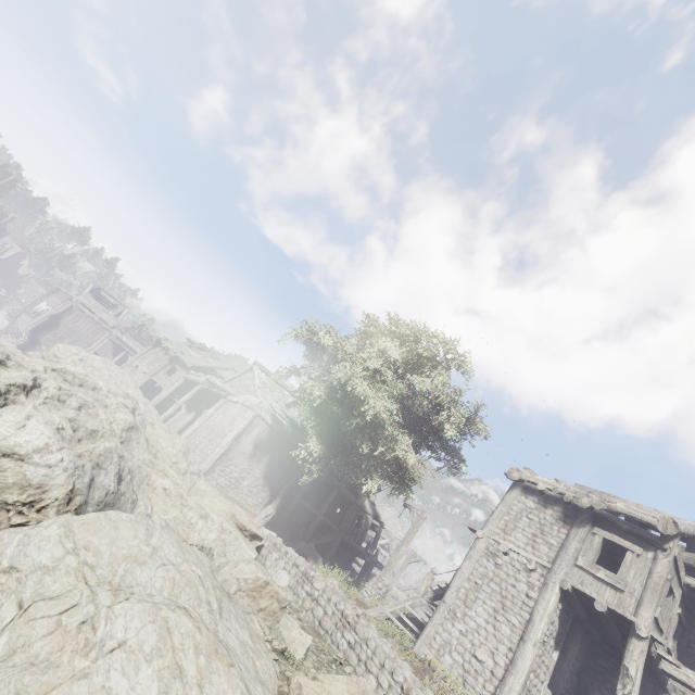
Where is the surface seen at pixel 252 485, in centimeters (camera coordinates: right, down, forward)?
(-599, 873, 2192)

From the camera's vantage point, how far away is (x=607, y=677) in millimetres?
12617

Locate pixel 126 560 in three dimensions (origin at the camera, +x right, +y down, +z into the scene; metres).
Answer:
(-3.19, 3.08, 5.02)

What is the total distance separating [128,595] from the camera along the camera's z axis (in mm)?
4449

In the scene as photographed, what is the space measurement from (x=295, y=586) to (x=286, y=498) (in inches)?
332

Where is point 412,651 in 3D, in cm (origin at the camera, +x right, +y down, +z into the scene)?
(215, 1011, 1157)

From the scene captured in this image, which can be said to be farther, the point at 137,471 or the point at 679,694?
the point at 679,694

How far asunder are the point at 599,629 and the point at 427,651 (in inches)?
238

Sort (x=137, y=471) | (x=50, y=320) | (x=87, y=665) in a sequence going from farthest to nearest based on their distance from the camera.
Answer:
(x=50, y=320), (x=137, y=471), (x=87, y=665)

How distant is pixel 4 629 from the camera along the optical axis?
377cm

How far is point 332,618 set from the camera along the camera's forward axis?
822cm

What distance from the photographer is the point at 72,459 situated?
5.76 meters

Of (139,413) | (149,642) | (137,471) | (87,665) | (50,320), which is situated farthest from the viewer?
(50,320)

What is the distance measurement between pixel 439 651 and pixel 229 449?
14436 mm

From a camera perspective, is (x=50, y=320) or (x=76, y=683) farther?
(x=50, y=320)

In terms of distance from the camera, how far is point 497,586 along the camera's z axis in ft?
40.1

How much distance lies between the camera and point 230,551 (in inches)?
303

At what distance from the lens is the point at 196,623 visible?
14.4 ft

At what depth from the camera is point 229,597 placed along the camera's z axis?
602cm

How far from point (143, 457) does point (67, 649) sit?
5951mm

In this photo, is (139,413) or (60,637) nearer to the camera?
(60,637)

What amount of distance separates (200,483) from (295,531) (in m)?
17.3

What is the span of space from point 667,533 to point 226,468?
1996 centimetres
